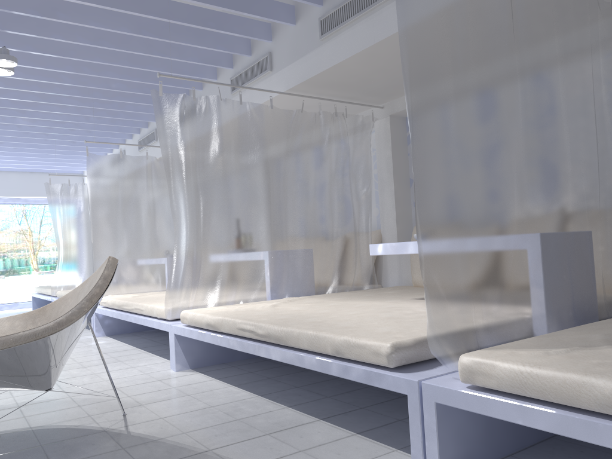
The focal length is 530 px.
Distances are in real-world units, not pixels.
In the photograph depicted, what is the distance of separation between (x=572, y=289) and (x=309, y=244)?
2.23 metres

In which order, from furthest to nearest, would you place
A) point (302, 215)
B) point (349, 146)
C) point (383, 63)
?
point (349, 146) → point (302, 215) → point (383, 63)

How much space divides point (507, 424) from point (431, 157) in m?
0.94

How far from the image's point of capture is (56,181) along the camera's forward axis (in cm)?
983

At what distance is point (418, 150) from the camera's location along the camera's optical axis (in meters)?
1.74

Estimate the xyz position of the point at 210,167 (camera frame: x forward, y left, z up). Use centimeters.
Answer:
(372, 67, 44)

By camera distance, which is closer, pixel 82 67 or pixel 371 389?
pixel 371 389

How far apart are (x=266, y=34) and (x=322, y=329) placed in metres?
2.91

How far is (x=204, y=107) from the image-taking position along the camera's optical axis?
3.72m

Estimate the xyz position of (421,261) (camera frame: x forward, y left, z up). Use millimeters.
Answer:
(1684, -366, -102)

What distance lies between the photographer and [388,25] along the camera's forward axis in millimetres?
3211

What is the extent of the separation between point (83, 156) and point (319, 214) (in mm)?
6026

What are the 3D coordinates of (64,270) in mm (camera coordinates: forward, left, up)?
(7189, 3271, -555)

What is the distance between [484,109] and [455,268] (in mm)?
617

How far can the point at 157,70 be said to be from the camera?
485 centimetres

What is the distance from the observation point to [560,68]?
2.27m

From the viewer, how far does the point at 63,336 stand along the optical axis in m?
2.08

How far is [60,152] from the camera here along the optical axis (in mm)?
8244

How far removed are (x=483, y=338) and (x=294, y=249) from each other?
2368 mm

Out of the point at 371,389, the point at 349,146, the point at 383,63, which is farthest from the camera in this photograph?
the point at 349,146

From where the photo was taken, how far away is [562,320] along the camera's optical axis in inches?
82.1

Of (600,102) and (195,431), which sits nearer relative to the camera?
(195,431)
